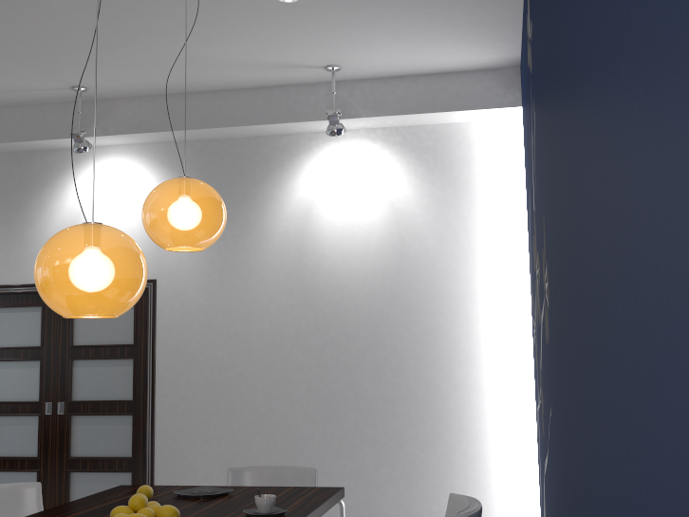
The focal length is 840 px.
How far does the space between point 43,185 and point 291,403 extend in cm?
284

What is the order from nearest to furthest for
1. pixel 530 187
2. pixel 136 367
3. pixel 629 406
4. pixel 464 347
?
pixel 629 406 < pixel 530 187 < pixel 464 347 < pixel 136 367

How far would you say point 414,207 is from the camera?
6.53 metres

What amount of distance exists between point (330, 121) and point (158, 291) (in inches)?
80.2

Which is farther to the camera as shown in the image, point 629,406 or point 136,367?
point 136,367

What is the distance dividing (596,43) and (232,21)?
4049 mm

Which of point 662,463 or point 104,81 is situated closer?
point 662,463

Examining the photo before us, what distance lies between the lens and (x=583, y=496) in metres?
2.26

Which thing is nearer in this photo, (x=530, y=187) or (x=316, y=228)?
(x=530, y=187)

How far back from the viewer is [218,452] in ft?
21.6

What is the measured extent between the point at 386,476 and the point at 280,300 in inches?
62.1

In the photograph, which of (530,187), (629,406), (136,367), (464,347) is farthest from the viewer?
(136,367)

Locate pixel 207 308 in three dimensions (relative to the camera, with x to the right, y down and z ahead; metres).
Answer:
(-1.10, 0.40, 6.75)

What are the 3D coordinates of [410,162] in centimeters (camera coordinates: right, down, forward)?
(52, -75, 657)

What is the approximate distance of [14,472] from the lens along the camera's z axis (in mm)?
6933

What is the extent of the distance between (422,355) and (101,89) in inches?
127

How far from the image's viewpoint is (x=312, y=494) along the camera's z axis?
12.3 ft

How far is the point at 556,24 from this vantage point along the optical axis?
99.0 inches

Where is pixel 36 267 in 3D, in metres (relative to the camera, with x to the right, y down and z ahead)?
(-0.98, 0.03, 2.67)

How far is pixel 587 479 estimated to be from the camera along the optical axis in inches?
82.7

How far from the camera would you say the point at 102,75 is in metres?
6.23

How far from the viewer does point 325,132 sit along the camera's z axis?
22.1 feet

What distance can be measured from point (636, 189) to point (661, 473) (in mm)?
386
